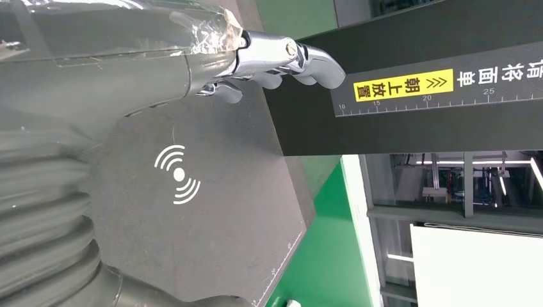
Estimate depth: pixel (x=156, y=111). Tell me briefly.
22.5cm, roughly.

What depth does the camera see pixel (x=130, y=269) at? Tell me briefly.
20.2cm or so.

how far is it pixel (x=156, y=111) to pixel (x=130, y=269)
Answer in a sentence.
It's about 12.3cm.

